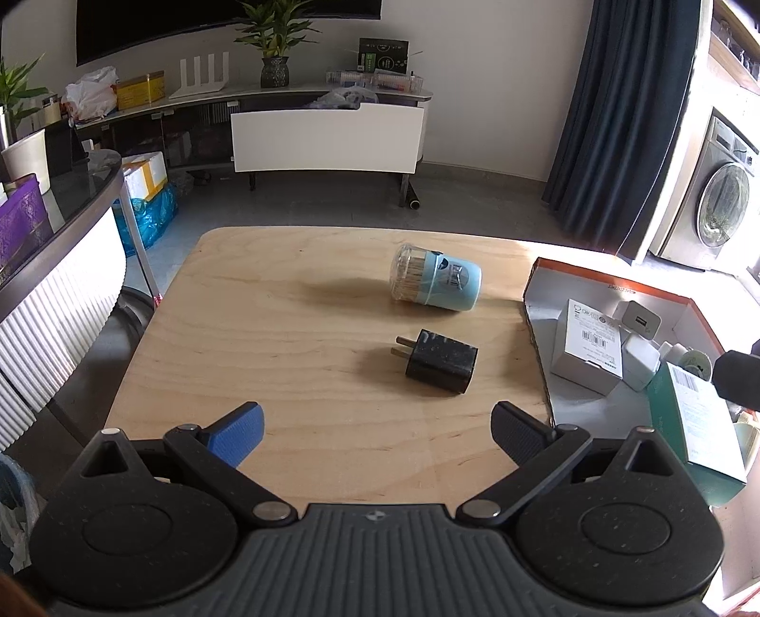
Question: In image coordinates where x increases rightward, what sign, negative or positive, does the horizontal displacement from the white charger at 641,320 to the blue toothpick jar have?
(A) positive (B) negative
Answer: B

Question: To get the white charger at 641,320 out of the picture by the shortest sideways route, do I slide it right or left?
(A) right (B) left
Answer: A

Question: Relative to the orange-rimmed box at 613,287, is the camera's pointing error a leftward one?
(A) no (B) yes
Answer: B

